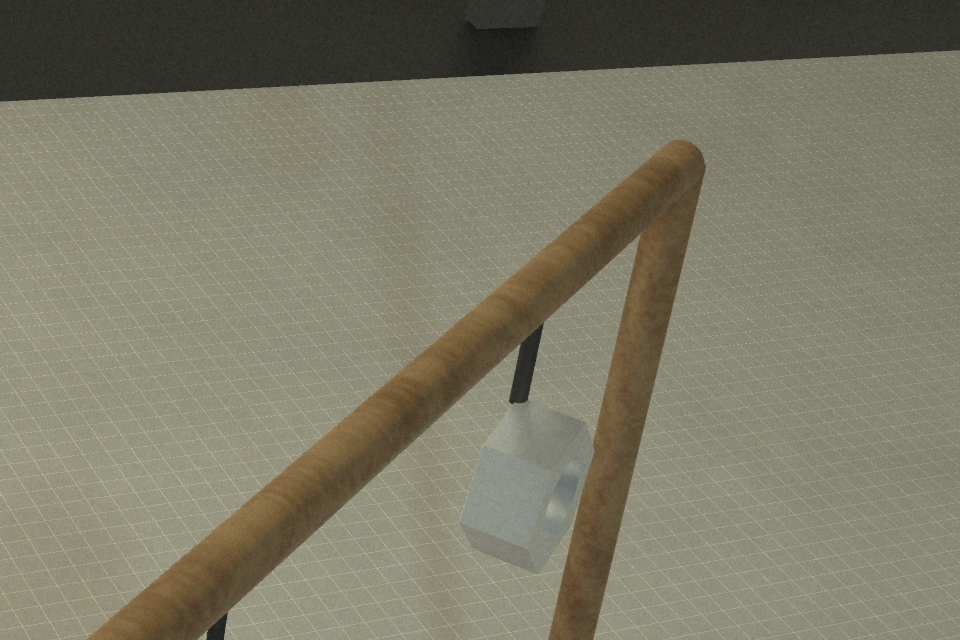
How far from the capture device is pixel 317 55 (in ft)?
9.963

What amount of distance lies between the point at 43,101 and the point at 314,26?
7.014 feet

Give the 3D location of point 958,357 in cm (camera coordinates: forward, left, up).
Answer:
(93.9, -18.3, -1.4)

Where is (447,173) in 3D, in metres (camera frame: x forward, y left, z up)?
(1.006, 0.013, 0.060)

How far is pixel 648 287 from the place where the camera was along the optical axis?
49.8cm

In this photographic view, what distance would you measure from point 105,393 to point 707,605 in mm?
210

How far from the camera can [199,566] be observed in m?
0.331

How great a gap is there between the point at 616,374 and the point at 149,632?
0.207 m

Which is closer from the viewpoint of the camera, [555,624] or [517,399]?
[517,399]

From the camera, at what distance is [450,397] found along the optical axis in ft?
1.282

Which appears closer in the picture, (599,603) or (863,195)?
(599,603)

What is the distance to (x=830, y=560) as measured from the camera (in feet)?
2.610

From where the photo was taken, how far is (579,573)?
1.744ft

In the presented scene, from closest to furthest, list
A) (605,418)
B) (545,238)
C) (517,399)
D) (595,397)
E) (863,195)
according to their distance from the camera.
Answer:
1. (517,399)
2. (605,418)
3. (595,397)
4. (545,238)
5. (863,195)

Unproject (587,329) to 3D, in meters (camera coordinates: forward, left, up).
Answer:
(0.907, -0.040, -0.004)

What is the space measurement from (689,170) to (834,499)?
1.210 feet

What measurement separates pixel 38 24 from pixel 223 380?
2221mm

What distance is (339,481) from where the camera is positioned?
359 millimetres

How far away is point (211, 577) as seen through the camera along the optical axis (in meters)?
0.330

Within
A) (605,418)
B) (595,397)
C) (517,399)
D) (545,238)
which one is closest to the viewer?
(517,399)

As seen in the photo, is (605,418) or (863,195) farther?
(863,195)

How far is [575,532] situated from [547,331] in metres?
0.373

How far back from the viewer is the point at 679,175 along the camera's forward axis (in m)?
0.477
